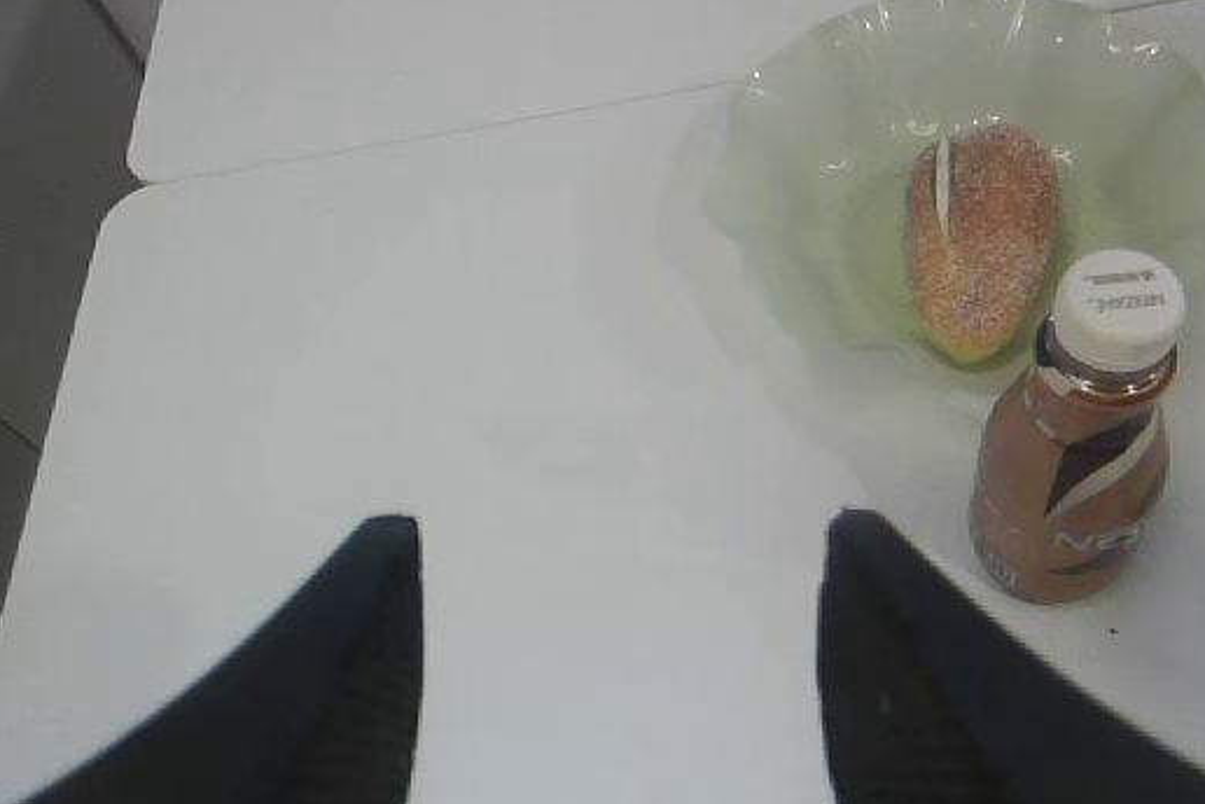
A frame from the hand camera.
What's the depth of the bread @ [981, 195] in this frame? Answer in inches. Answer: About 18.2 in from the camera.
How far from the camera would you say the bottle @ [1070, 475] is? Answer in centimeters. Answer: I'd estimate 35.3 cm.
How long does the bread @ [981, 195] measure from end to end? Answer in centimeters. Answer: 10.1 cm end to end.
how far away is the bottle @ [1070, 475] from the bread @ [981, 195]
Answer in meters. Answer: About 0.146 m apart.
